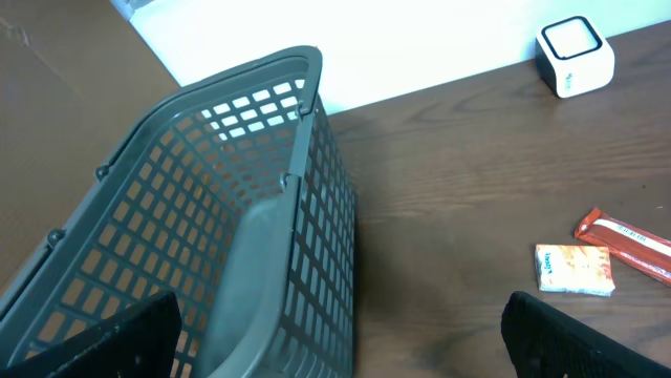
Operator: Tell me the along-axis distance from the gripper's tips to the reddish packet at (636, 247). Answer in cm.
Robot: Roughly 24 cm ahead of the tips.
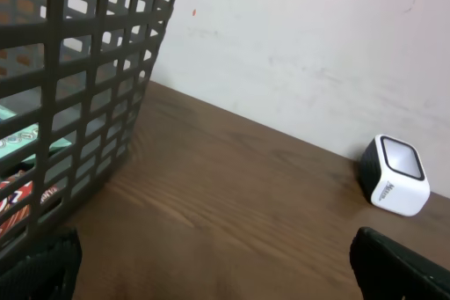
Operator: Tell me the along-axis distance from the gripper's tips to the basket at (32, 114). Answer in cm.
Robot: Roughly 7 cm ahead of the tips.
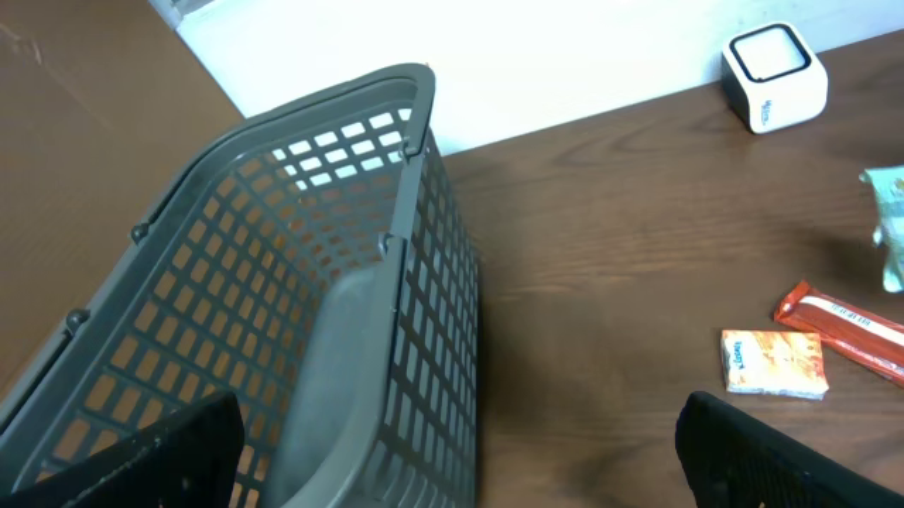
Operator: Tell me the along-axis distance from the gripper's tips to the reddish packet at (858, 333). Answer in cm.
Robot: Roughly 24 cm ahead of the tips.
